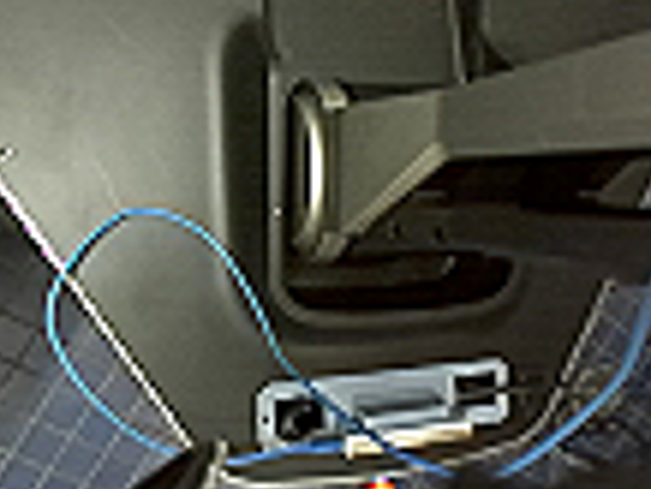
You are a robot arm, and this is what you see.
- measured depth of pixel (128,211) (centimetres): 36.4
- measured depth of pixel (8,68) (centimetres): 34.4
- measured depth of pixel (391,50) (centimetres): 47.2
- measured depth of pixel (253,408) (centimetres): 40.9
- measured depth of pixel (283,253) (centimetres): 38.5
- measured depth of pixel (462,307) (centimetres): 43.5
